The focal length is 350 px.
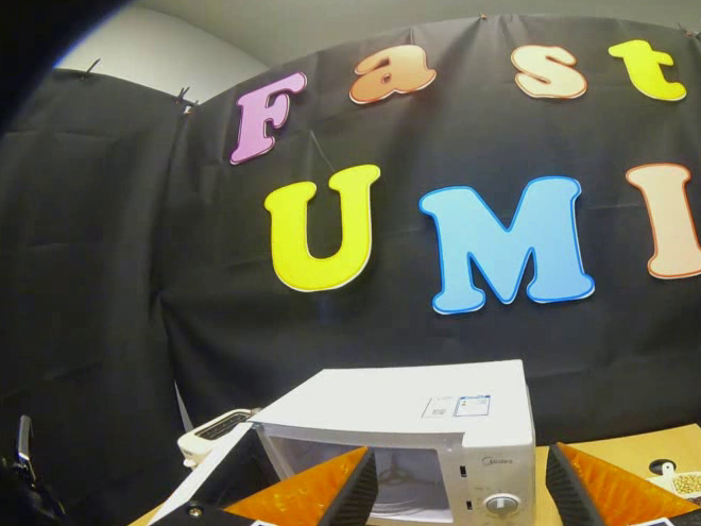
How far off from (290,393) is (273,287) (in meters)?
0.349

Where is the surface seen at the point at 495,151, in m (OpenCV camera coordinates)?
(0.296, -0.291, 0.665)

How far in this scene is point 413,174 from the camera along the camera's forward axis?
2.409 ft

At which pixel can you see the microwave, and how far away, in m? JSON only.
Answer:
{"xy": [428, 446], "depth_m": 0.335}

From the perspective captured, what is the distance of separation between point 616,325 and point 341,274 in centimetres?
61.4

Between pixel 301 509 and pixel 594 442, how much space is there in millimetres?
704

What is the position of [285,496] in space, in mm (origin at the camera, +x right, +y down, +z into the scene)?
(-32, 91, 94)

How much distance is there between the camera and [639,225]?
51.3 centimetres

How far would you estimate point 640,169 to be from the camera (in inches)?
20.39

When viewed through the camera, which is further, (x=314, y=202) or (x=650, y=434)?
(x=314, y=202)

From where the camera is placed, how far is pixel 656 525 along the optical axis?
3.2 centimetres

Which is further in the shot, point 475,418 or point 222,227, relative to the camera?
point 222,227

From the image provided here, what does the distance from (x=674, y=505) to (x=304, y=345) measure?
0.805m

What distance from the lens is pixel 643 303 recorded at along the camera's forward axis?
19.33 inches

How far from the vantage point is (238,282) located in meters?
0.875

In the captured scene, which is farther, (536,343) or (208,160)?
(208,160)

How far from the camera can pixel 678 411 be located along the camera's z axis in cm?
39.5

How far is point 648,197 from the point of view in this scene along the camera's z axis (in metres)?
0.507
